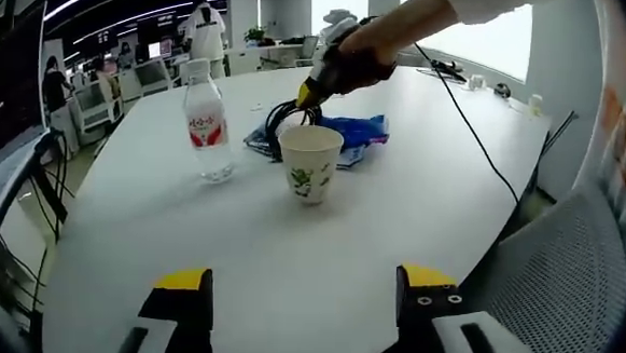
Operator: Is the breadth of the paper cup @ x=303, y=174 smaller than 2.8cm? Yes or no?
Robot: no
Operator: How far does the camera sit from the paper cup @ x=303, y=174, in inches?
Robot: 10.0
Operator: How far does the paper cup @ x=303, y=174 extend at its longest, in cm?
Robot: 8.9
